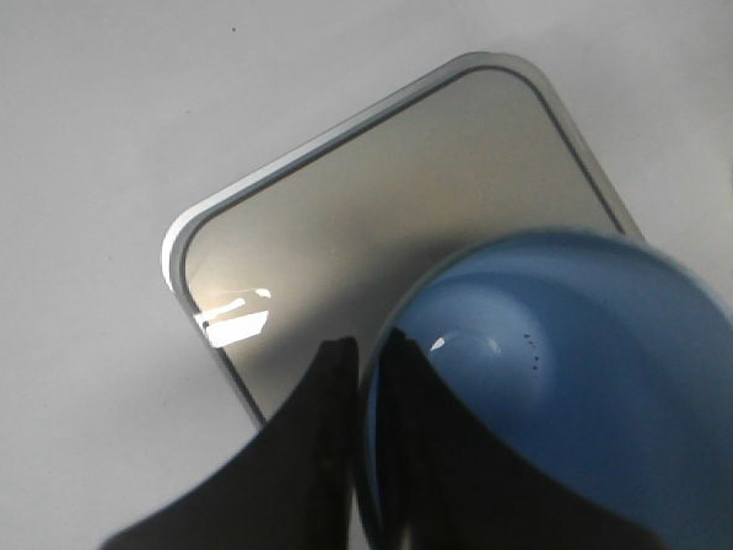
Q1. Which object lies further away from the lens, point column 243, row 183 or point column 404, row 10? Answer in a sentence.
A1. Point column 404, row 10, it's more distant.

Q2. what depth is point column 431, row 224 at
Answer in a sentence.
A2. Point column 431, row 224 sits about 19 cm away.

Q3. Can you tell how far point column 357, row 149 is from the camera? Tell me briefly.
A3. 19 cm.

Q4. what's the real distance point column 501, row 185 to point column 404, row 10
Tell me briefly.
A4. 9 cm or so.

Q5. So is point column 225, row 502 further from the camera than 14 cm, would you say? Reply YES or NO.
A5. NO

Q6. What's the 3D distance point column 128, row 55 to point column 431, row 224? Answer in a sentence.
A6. It's about 13 cm.

